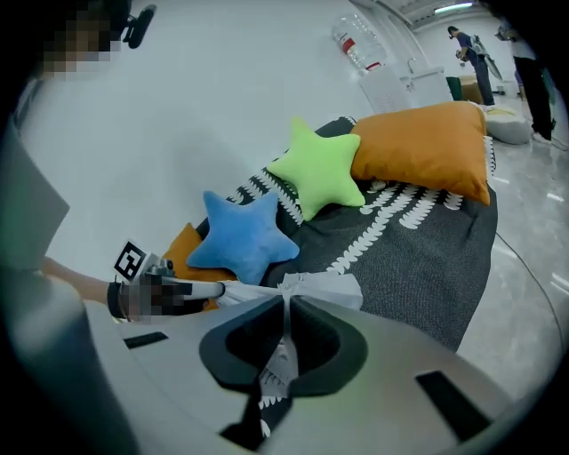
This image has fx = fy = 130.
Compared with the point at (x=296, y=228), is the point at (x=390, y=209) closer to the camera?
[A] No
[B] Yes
B
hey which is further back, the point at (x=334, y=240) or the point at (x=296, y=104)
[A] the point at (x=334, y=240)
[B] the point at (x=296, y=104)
B
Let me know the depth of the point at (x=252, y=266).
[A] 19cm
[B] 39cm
B
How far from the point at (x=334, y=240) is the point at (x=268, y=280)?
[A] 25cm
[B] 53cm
A
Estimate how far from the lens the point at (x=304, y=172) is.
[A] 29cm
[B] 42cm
B
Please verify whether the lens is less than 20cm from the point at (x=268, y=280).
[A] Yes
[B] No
B
